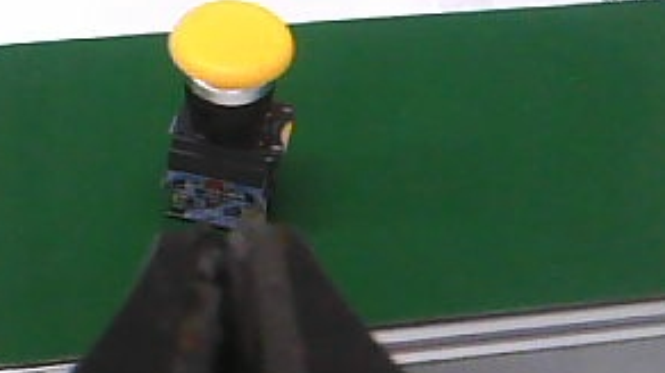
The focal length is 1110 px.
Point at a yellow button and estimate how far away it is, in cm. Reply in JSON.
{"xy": [231, 42], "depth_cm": 33.4}
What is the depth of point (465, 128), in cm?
41.8
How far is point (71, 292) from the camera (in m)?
0.356
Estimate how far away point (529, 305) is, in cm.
36.0
